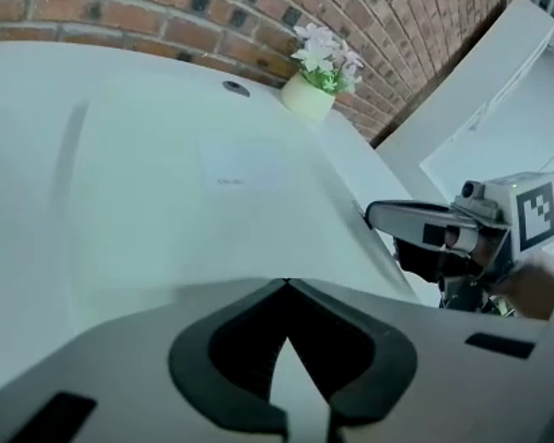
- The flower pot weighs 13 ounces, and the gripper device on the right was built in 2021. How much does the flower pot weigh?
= 13 ounces
- Say which is more distant from the camera: the spot at x=277, y=215 or the point at pixel x=199, y=197.
= spot at x=277, y=215
- Measure the spot at x=247, y=138 to the point at pixel x=199, y=197, straight line. [inches]
= 5.2
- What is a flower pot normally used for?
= It is used to hold and display plants or flowers.
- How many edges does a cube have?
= 12 edges
- Find the distance between the spot at x=154, y=87 and the camera. [inches]
= 8.7
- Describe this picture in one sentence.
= A wide-angle view from a gripper shows a pale, mostly bare surface with a small pot of pink and white flowers near a brick wall, and another gripper device with a black-and-white square marker on the right.
